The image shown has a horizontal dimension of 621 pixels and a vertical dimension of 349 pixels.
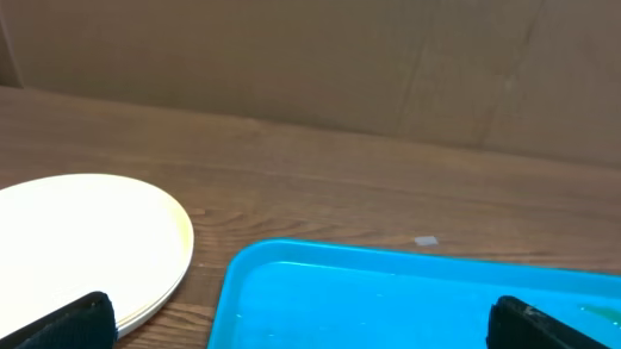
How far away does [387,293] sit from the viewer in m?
0.332

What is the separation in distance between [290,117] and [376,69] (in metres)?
0.152

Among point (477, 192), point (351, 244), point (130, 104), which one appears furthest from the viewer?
point (130, 104)

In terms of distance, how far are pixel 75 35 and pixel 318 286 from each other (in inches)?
20.26

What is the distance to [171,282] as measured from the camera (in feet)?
0.955

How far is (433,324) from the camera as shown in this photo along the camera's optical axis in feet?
1.017

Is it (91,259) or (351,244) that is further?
(351,244)

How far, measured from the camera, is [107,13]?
0.538m

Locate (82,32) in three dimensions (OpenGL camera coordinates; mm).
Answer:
(-332, 207, -553)

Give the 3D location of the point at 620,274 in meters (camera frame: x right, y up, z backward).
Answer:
(0.325, -0.105, -0.408)

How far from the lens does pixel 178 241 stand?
329 mm

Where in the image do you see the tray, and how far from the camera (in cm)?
(397, 317), 31.0 cm

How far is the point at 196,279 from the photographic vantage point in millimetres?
314

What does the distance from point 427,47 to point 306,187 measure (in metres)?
0.280

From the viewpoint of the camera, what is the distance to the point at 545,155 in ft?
2.152

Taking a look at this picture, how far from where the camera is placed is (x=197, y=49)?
564 millimetres

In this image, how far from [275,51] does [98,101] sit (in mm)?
283

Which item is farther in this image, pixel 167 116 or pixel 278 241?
pixel 167 116
